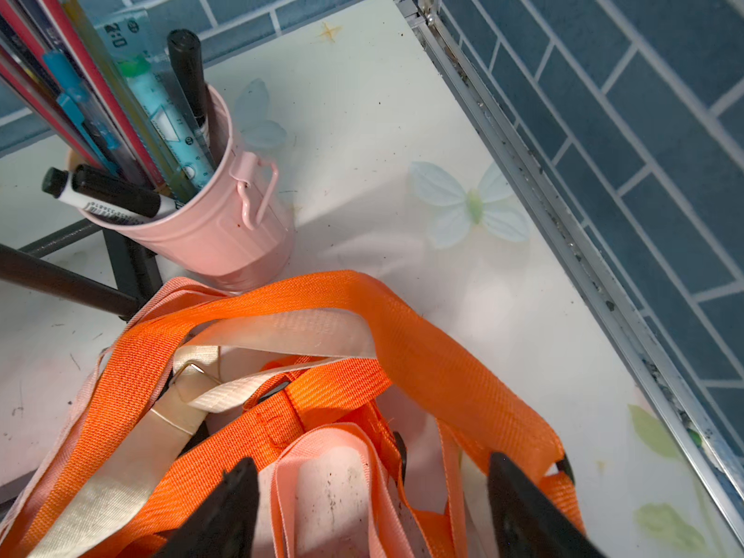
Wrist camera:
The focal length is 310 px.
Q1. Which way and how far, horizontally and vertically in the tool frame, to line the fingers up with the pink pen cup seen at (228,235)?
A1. It's 87 mm left and 28 mm up in the gripper's frame.

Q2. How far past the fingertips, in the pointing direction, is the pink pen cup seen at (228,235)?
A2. 127 mm in the pointing direction.

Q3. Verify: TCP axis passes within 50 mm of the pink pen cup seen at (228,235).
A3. no

